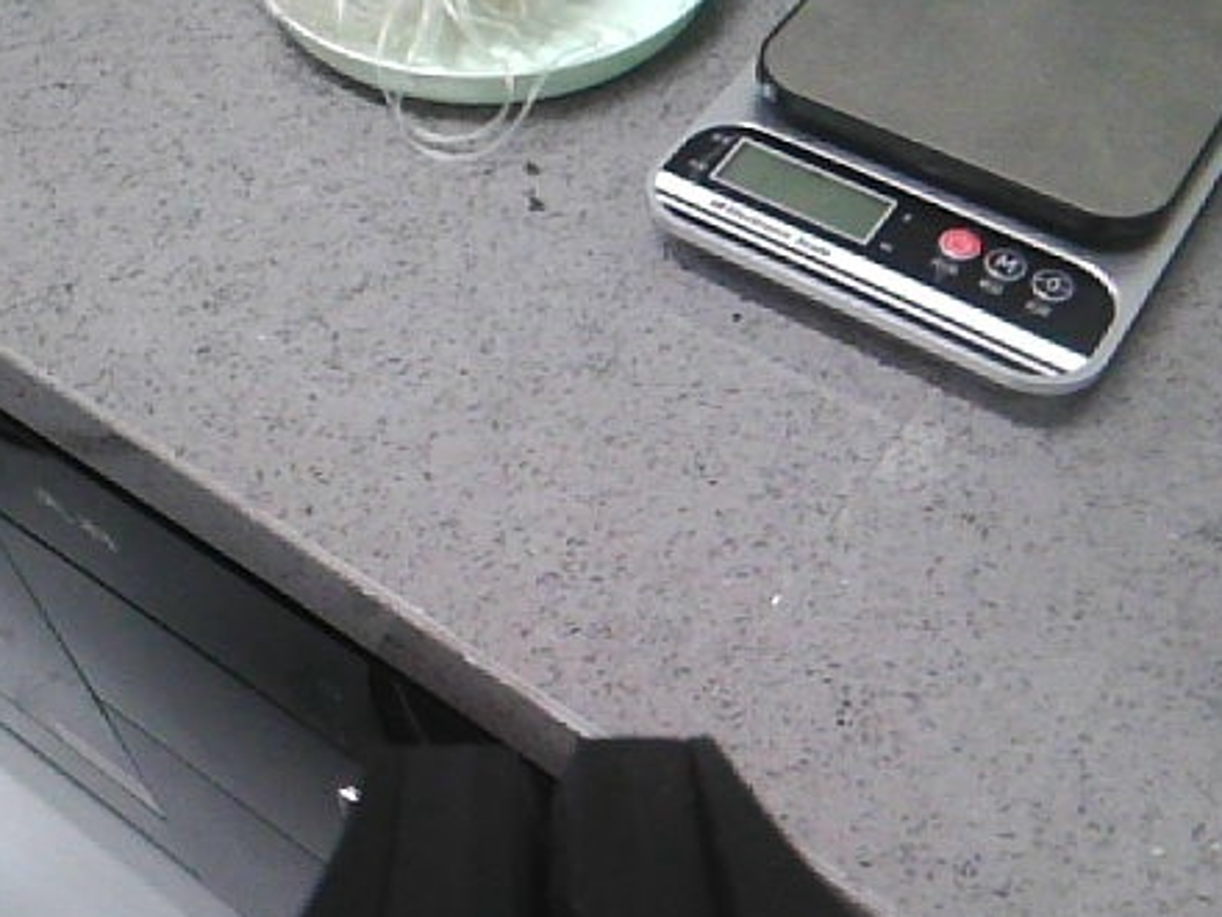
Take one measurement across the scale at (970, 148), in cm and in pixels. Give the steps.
Physical span ≈ 14.0 cm
Opposite edges: (789, 15), (1193, 217)
Span in pixels = √((1193 − 789)² + (217 − 15)²) = 452 px
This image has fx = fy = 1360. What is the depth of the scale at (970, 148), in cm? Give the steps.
Distance from the camera = focal length × physical span ÷ span in pixels = 1360 × 14.0 ÷ 452 = 42.1 cm
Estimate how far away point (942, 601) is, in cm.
36.4
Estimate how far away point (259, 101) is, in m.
0.489
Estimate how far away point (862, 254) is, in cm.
40.9
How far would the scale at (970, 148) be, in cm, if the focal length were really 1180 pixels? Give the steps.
Distance from the camera = focal length × physical span ÷ span in pixels = 1180 × 14.0 ÷ 452 = 36.5 cm
